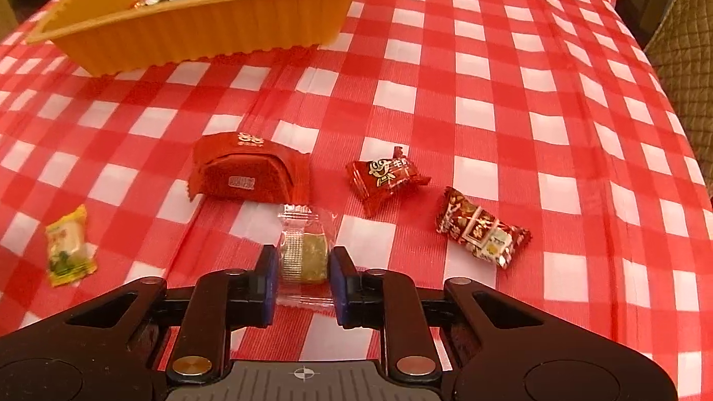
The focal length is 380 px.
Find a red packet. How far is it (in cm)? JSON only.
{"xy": [243, 166], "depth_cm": 19.0}
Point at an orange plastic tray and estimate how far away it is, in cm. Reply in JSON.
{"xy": [95, 26], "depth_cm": 23.0}
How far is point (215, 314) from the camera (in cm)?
7.3
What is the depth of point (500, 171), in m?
0.207
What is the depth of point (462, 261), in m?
0.175
